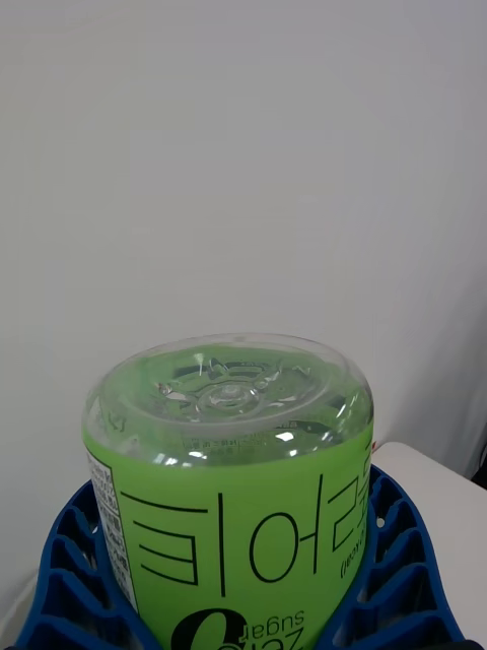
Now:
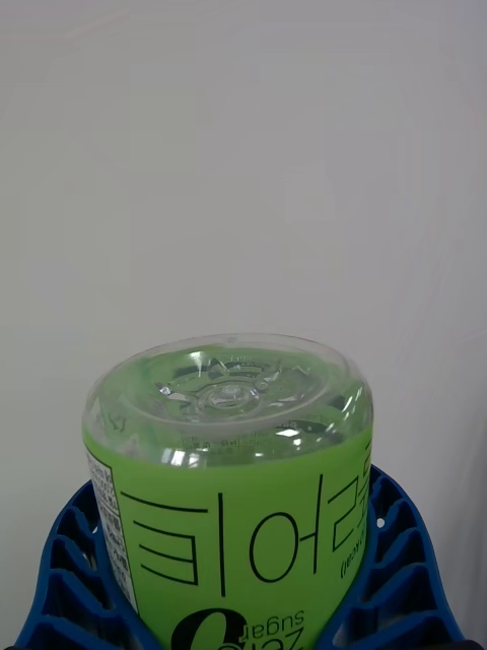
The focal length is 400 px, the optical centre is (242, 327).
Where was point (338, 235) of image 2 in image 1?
[376, 136]
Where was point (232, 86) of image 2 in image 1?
[312, 25]
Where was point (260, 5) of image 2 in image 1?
out of view
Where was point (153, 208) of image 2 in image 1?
[256, 120]
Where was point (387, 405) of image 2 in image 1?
[398, 270]
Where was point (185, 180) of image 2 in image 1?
[276, 100]
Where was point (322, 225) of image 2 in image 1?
[364, 129]
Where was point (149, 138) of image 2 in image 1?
[257, 72]
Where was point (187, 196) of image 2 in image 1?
[276, 111]
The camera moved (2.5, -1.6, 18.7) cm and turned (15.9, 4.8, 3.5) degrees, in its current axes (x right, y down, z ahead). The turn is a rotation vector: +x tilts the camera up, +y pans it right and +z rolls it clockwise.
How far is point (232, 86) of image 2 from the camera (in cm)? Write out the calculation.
Same point in image 1: (312, 25)
Lens distortion: small
Without the rotation = (312, 25) rotated by (-15.9, -4.8, -3.5) degrees = (258, 172)
Disparity in y = 172 − 86 = 86 px
Pixels from centre = 172 − 327 = -155 px
Depth = (focal length × move down − pixels from centre × move ahead) ÷ disparity = (400 × (-1.6) − (-155) × 18.7) ÷ 86 = (-640 − (-2898.5)) ÷ 86 = 2258.5 ÷ 86 = 26.3 cm
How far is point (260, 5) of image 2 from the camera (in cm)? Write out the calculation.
Same point in image 1: out of view, so can't triangulate
Depth by eye ≈ 28.2 cm
